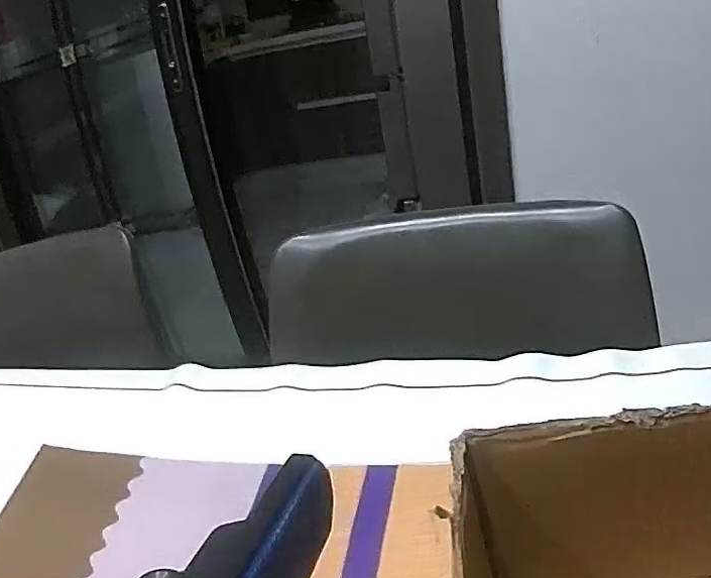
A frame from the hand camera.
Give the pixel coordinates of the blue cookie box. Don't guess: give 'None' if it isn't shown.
None
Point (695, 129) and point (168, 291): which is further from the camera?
point (168, 291)
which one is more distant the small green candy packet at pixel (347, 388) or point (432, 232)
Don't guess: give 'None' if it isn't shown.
None
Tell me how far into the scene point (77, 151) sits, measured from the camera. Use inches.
63.9
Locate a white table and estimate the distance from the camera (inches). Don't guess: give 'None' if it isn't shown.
(335, 383), 22.9in
